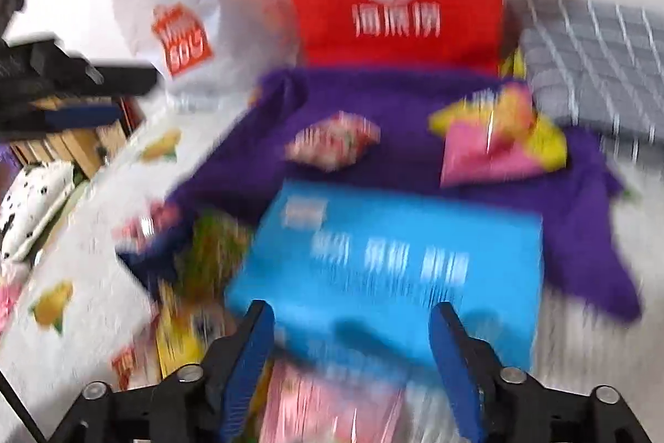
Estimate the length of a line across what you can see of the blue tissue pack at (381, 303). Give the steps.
Real size: about 10.1 cm
Opposite edges: (371, 375), (398, 193)
Size in the image = sqrt((398 - 371)^2 + (375 - 193)^2) = 184 px
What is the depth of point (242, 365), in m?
0.084
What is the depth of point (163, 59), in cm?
37.8
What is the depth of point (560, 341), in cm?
17.1
